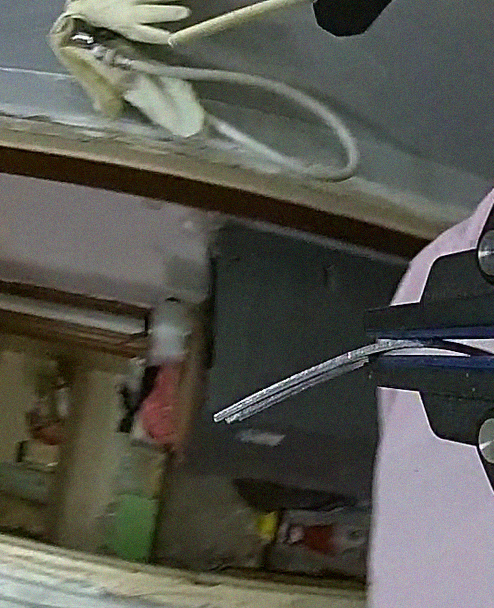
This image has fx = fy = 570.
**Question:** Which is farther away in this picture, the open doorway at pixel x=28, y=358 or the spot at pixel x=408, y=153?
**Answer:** the open doorway at pixel x=28, y=358

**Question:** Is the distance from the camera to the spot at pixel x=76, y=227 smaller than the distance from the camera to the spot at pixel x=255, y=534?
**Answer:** yes

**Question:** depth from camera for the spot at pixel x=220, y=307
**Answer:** roughly 1.28 m

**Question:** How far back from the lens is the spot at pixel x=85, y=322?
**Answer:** roughly 2.05 m

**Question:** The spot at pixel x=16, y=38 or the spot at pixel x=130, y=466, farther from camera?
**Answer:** the spot at pixel x=130, y=466

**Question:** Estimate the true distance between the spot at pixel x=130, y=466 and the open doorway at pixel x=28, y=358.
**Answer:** roughly 0.60 m

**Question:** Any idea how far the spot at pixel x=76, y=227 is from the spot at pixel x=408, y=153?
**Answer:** roughly 0.94 m

